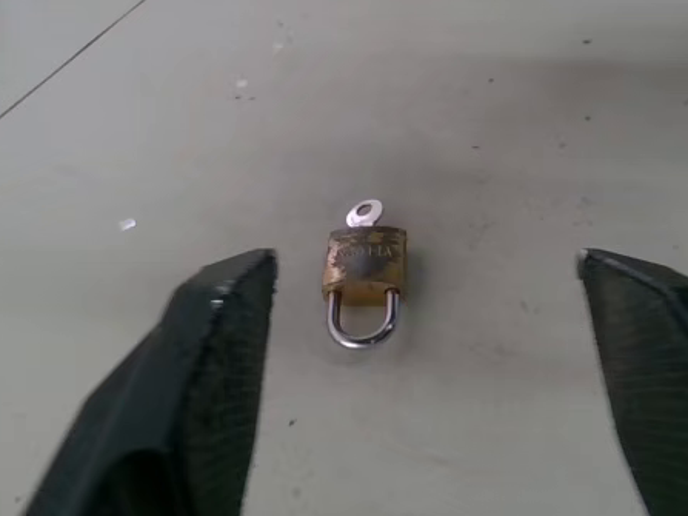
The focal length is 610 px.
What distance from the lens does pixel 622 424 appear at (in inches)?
3.41

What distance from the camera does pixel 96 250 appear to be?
0.199 meters

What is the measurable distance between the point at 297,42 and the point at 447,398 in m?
0.202

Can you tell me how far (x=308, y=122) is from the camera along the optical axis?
239 mm

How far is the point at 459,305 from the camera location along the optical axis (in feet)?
0.558

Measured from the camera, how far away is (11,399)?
16.3 centimetres

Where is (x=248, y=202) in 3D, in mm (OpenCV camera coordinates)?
(-32, -19, 209)

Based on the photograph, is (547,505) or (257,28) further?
(257,28)

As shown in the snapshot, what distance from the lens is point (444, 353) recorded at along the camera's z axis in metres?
0.159

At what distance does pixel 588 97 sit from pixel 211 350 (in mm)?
209

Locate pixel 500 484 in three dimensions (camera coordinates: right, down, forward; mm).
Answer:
(34, 49, 132)

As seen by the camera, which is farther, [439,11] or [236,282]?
[439,11]

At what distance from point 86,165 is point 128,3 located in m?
0.155

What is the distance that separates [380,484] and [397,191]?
101 mm

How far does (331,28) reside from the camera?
296 millimetres

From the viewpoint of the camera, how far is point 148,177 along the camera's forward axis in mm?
224

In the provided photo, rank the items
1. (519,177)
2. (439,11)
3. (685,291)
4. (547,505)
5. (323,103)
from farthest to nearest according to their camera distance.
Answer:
(439,11), (323,103), (519,177), (547,505), (685,291)

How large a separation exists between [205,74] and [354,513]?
210 millimetres

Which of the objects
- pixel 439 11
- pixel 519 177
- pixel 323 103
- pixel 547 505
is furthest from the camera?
pixel 439 11

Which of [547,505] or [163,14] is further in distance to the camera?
[163,14]

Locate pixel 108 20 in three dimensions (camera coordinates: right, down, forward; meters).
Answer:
(-0.128, -0.130, 0.329)

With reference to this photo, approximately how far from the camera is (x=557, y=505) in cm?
12.6

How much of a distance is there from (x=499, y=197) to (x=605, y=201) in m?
0.034
